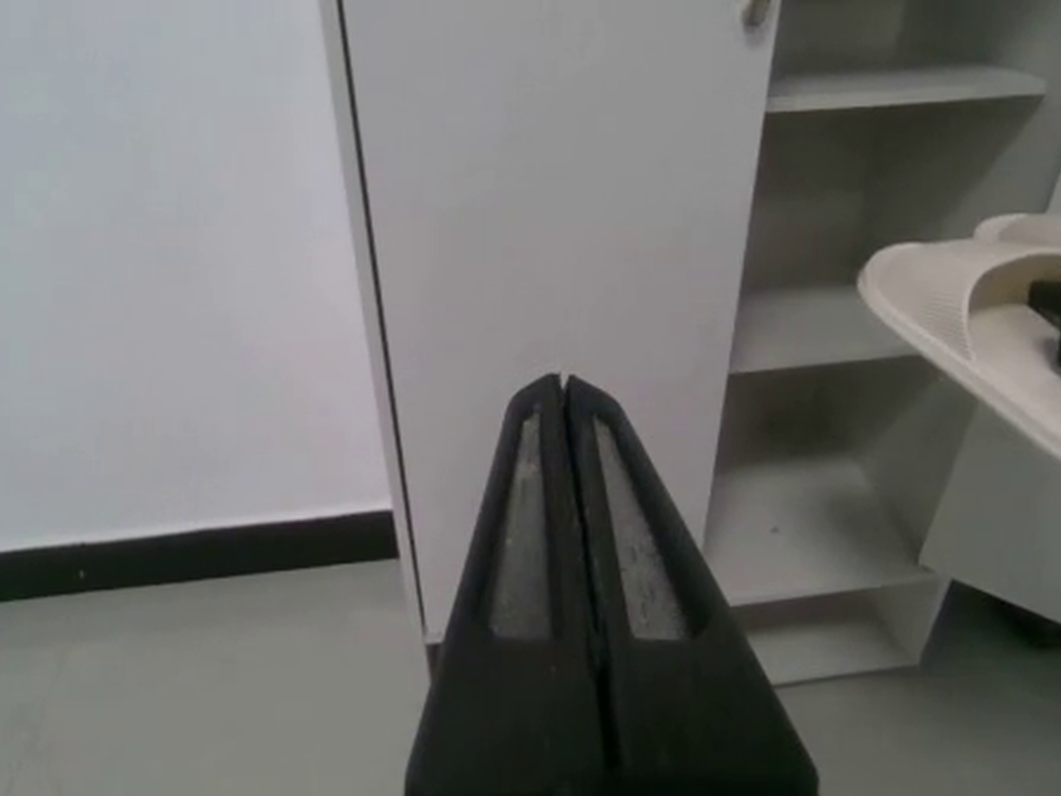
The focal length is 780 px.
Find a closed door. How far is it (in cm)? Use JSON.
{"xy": [550, 214], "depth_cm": 42.6}
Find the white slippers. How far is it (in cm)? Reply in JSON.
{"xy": [1026, 321], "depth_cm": 35.1}
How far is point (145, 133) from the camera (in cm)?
60.1
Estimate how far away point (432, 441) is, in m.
0.492
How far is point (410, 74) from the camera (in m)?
0.376
